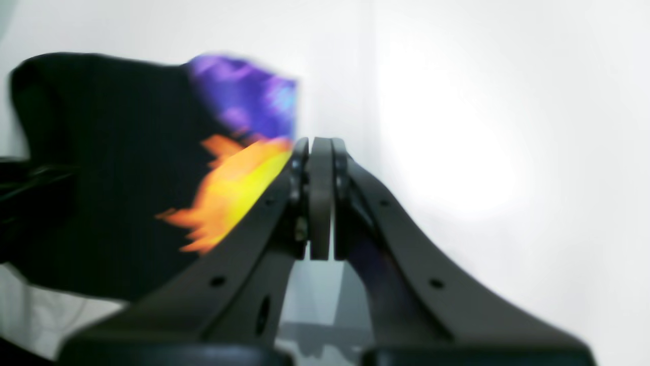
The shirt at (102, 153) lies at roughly 0.245 m from the camera.
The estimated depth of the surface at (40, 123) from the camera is 0.260 m.
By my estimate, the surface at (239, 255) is 0.065 m from the camera.
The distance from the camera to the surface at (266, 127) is 0.218 m.
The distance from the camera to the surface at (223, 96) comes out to 0.223 m.
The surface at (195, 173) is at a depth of 0.235 m.
